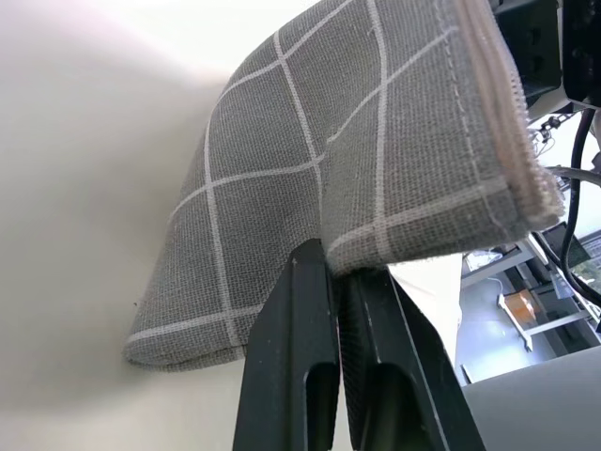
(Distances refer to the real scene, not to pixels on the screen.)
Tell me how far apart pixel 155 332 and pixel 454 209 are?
0.081 m

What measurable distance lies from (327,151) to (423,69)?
0.041 m

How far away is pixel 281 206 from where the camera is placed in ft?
0.369

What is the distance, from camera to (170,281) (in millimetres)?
105

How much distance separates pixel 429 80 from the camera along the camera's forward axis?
2.89 inches

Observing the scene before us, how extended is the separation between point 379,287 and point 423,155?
0.025 metres

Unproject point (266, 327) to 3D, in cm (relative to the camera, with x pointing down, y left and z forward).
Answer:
(1.8, 0.6, 6.5)

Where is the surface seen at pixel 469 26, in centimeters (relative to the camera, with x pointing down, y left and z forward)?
(-3.9, -3.3, 7.1)

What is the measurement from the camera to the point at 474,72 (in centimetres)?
6.7

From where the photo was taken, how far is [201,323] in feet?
0.316

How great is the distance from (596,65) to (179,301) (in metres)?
0.191

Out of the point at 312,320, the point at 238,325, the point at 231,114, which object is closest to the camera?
the point at 312,320

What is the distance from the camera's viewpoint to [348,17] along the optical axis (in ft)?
0.378

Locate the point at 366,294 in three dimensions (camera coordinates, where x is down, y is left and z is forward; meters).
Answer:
(0.012, -0.012, 0.065)

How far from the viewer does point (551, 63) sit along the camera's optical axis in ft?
0.545

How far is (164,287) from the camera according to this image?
0.346ft

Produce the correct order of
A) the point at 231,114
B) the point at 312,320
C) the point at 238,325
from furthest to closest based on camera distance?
the point at 231,114 → the point at 238,325 → the point at 312,320

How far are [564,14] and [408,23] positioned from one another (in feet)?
0.387

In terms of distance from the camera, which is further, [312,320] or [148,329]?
[148,329]

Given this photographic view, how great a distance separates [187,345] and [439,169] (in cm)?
7.4

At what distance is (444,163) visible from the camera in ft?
0.210

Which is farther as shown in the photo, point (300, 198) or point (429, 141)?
point (300, 198)

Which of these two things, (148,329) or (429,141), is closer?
(429,141)
